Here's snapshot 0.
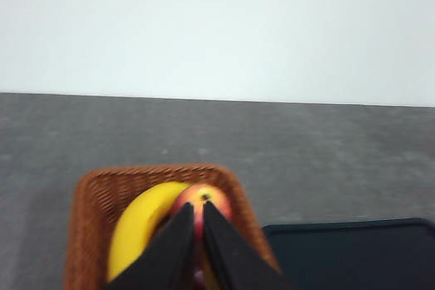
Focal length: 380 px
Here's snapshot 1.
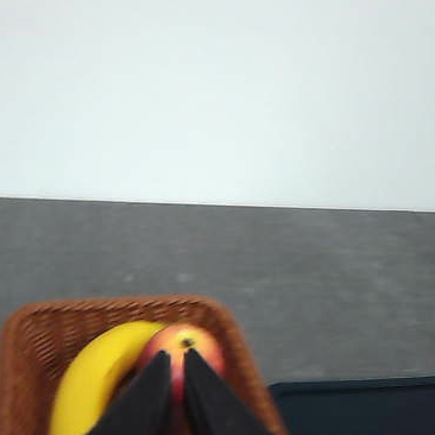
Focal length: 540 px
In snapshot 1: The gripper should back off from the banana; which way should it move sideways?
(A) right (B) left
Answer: A
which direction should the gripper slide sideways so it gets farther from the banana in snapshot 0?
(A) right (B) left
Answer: A
